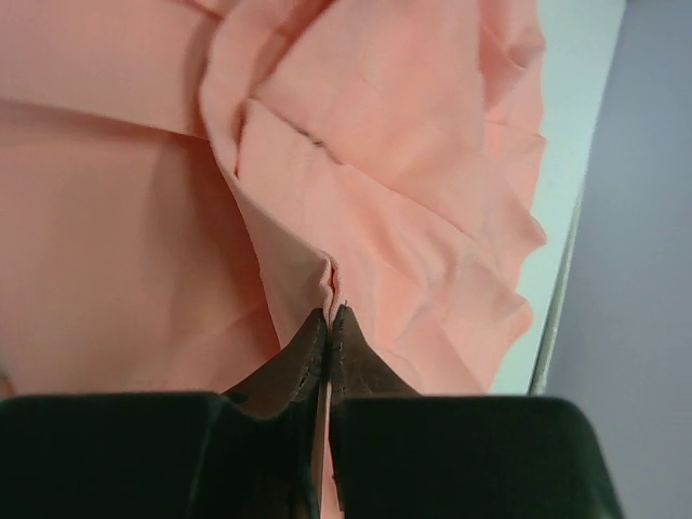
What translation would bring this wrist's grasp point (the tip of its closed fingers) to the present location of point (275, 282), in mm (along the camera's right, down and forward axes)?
(-23, -12, 14)

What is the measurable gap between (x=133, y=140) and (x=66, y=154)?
23 millimetres

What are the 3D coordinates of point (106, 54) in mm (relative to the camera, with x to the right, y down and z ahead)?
(-87, -75, 152)

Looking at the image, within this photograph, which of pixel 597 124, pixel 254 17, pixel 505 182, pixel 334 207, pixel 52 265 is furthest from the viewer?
pixel 597 124

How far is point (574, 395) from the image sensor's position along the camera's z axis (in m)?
0.555

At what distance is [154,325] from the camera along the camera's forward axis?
0.174 metres

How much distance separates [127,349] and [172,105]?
0.322ft

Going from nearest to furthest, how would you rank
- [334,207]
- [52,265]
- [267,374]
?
[267,374] < [52,265] < [334,207]

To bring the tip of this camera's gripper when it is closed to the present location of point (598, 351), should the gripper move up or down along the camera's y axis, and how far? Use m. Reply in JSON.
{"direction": "down", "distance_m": 0.097}

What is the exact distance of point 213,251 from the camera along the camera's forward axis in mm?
188

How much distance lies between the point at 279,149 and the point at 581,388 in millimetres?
535

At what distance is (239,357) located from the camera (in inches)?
7.92

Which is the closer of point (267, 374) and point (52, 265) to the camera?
point (267, 374)

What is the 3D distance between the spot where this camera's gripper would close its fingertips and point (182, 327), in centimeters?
7.4

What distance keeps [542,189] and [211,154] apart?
40.5 centimetres

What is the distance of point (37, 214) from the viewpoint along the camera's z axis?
0.465ft

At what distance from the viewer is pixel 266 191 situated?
18.9cm

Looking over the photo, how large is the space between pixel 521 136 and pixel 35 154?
394 millimetres

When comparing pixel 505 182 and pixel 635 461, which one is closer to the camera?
pixel 505 182

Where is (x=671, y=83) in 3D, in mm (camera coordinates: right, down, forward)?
(454, -251, 592)

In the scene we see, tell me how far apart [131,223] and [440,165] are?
176 mm

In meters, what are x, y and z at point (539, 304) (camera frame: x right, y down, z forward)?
(0.229, 0.050, 0.511)

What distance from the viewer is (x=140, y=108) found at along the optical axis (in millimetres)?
160

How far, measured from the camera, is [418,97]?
242 mm

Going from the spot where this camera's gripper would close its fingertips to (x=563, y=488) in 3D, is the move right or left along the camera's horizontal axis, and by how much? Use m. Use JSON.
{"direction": "right", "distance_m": 0.020}

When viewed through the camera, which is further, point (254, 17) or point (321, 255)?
point (254, 17)

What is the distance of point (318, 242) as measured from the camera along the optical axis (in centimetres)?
20.9
